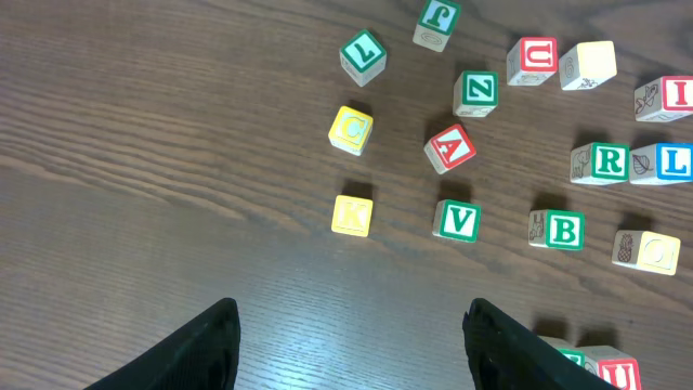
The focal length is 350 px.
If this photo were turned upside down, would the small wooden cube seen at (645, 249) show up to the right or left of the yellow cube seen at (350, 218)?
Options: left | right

left

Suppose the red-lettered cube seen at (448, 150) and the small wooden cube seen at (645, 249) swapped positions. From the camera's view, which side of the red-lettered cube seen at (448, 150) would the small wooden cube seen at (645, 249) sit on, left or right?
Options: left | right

left

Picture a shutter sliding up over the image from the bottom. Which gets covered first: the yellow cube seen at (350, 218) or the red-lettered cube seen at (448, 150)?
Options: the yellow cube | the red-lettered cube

the yellow cube

